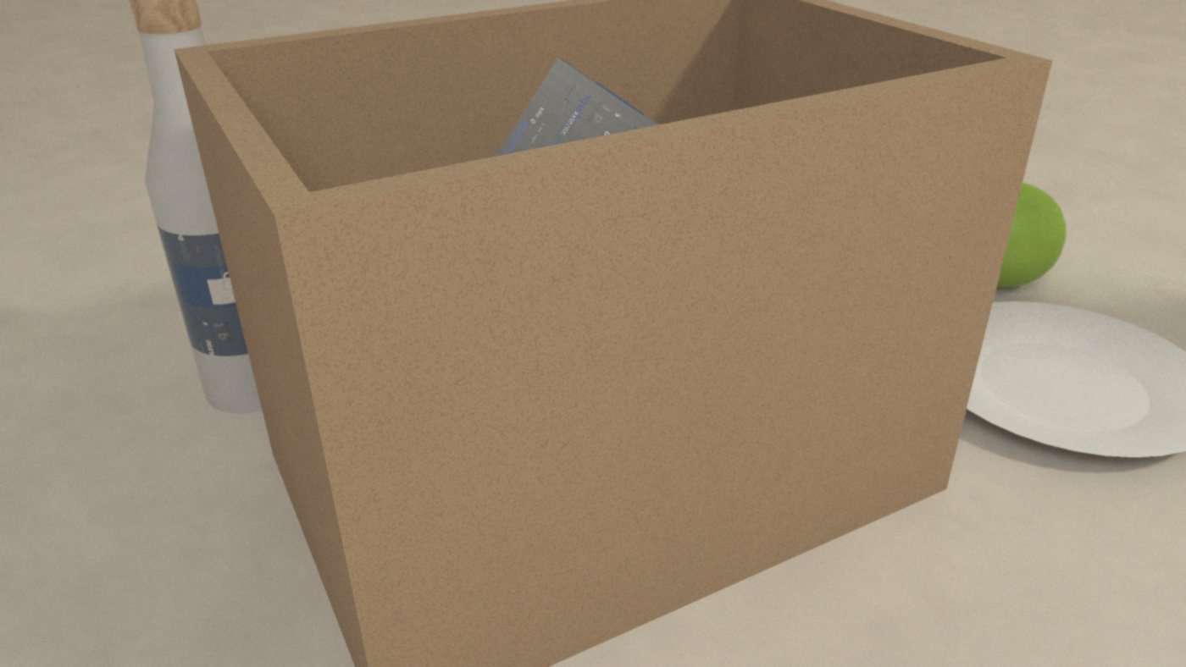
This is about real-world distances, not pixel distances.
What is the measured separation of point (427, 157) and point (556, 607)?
0.23 meters

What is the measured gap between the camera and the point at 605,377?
32.3 centimetres

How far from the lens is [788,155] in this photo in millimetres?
317

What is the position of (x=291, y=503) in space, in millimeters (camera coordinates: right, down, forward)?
(-154, 87, 470)

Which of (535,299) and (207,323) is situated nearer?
(535,299)

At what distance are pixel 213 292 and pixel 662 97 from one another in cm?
26.6

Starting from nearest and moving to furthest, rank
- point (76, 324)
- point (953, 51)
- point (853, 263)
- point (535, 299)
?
1. point (535, 299)
2. point (853, 263)
3. point (953, 51)
4. point (76, 324)

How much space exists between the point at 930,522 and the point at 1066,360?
18.9 centimetres

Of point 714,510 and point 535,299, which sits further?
point 714,510

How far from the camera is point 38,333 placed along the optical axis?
620 millimetres

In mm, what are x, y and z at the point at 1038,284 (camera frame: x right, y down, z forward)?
(321, -35, 663)

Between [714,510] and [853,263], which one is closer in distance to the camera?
[853,263]

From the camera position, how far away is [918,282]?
0.38 meters

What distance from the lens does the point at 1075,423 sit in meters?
0.52

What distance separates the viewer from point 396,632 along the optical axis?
1.087ft

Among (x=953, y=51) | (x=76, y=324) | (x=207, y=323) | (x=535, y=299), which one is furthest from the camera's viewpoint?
(x=76, y=324)

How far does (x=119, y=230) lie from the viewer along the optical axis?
760mm

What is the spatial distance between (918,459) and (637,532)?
0.16 meters

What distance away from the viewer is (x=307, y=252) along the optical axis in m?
0.25

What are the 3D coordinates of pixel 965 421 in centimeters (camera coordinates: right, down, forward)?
(21.2, 5.1, 52.4)

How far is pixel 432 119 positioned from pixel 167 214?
151 millimetres

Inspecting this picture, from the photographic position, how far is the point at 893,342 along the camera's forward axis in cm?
39.5

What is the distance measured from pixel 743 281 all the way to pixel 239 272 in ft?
0.69
